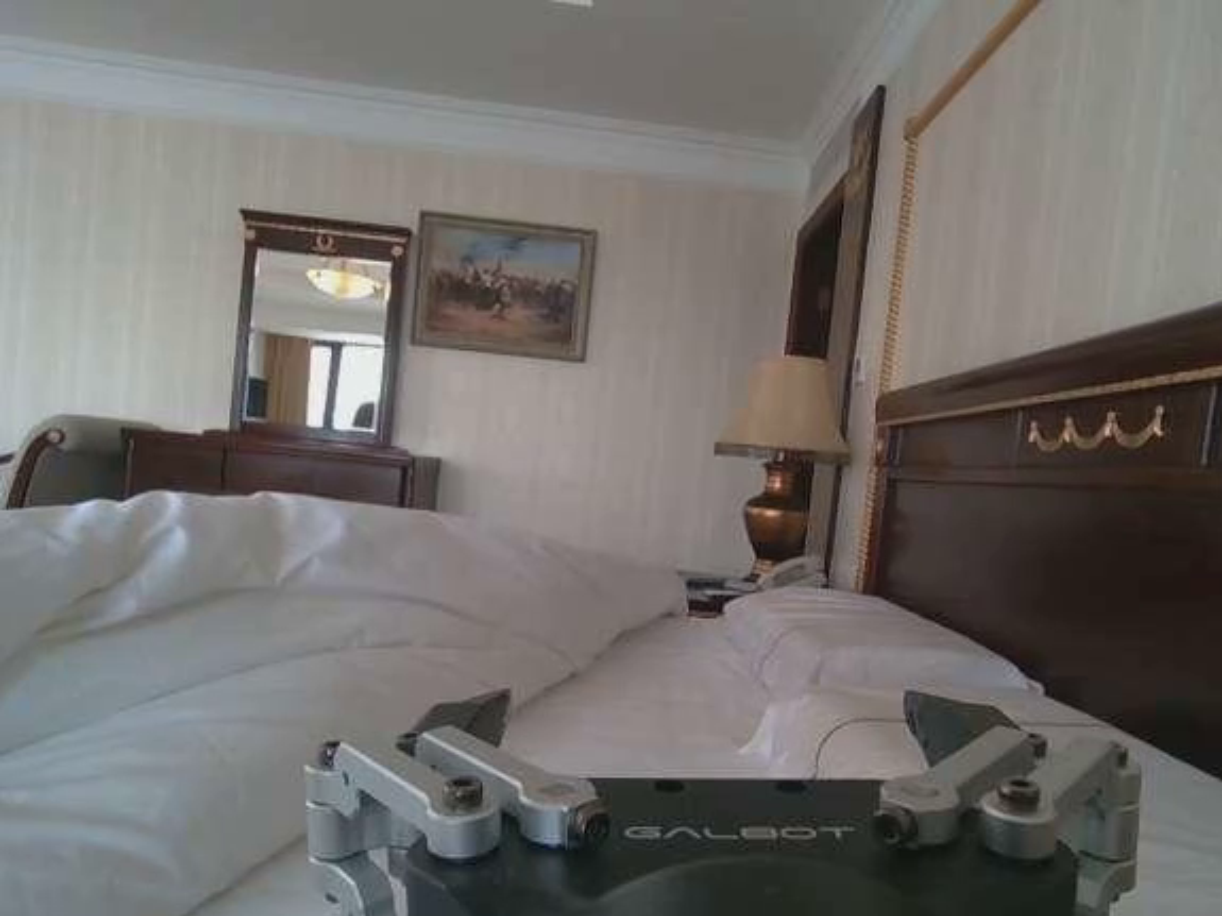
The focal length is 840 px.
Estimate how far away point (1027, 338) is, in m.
1.515
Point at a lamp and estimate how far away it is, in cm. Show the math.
Position in the image: (787, 419)
Edges: (758, 363), (805, 536)
Size in the image = √((805 − 758)² + (536 − 363)²) = 179 px
Physical size ≈ 55.3 cm
Distance = focal length × physical size ÷ size in the image = 840 × 55.3 ÷ 179 = 259.5 cm
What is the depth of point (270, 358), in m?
3.665
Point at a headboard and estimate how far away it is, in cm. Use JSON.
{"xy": [1127, 509], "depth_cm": 111.3}
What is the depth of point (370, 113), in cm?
365.4
